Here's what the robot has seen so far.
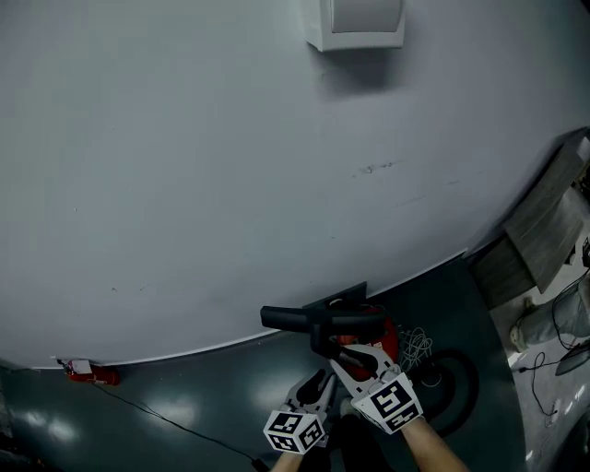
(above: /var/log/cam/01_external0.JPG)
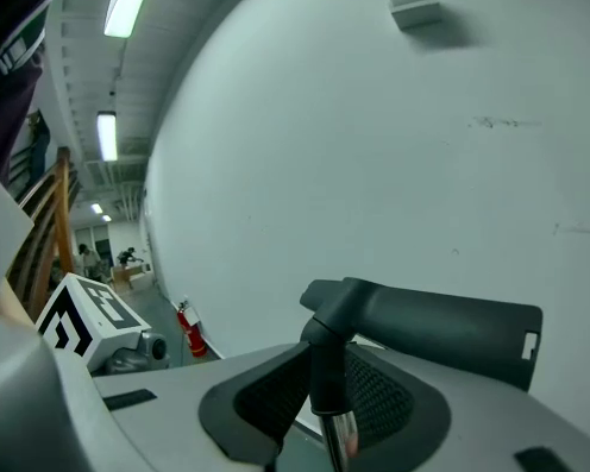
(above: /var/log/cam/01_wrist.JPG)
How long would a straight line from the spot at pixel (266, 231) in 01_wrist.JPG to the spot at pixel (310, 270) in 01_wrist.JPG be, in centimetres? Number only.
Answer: 17.8
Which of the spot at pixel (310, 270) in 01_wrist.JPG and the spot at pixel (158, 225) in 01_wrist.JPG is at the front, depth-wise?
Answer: spot at pixel (310, 270) in 01_wrist.JPG
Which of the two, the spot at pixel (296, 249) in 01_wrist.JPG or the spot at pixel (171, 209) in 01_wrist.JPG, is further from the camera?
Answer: spot at pixel (171, 209) in 01_wrist.JPG
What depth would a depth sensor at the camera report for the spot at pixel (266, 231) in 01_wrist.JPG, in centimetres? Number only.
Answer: 50.1
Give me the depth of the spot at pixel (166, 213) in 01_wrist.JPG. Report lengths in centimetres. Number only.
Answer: 136.8
